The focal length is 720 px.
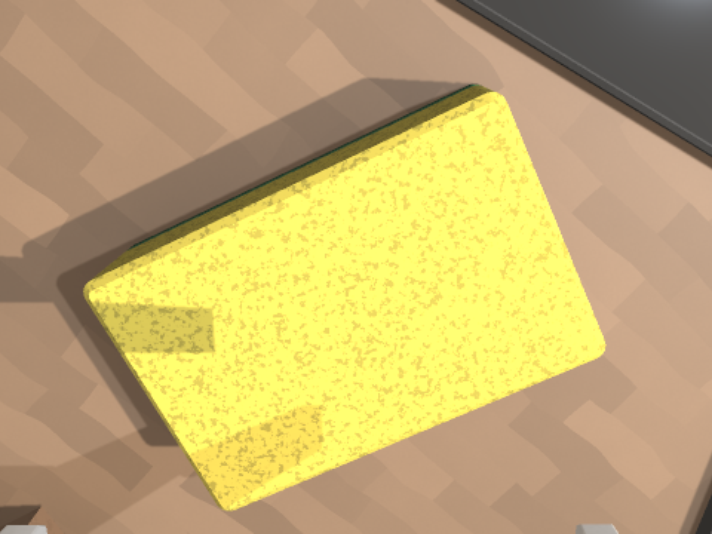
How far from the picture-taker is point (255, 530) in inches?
8.96

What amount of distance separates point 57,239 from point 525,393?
0.140m

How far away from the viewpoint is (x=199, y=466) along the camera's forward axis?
18.1 cm

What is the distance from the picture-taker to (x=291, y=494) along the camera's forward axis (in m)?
0.223

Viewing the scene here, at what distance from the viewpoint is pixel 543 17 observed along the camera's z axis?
0.561 feet

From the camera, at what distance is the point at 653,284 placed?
7.82 inches

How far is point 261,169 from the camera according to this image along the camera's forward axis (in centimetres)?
19.3

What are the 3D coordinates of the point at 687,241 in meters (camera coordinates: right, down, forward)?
(0.092, -0.007, 0.195)

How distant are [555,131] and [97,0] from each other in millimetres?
121

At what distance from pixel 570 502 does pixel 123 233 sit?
156 mm

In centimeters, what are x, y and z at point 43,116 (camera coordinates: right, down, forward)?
(-8.1, -3.9, 19.1)

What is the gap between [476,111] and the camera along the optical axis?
0.501 feet

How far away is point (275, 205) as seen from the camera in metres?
0.160
